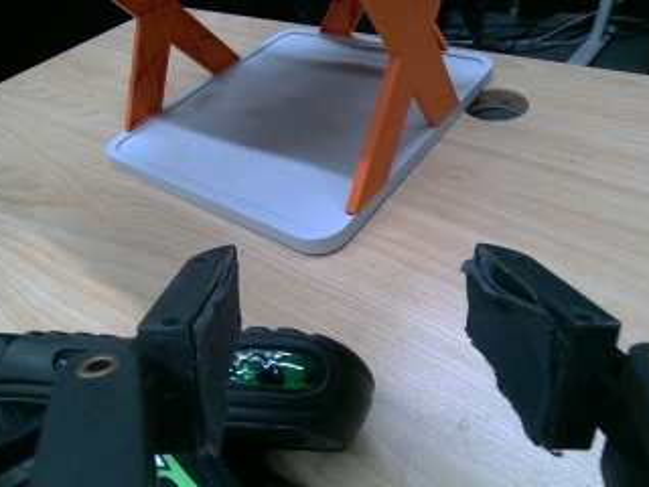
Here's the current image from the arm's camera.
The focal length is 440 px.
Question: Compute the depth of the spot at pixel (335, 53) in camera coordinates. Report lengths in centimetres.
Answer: 43.2

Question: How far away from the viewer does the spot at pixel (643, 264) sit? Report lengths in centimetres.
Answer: 23.0

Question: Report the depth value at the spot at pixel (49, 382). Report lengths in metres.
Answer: 0.138

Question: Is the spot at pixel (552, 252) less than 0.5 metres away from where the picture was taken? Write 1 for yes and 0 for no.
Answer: 1

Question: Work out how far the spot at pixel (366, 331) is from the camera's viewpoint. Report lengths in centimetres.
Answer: 22.5

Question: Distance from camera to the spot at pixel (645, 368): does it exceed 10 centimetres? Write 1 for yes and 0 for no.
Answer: 0

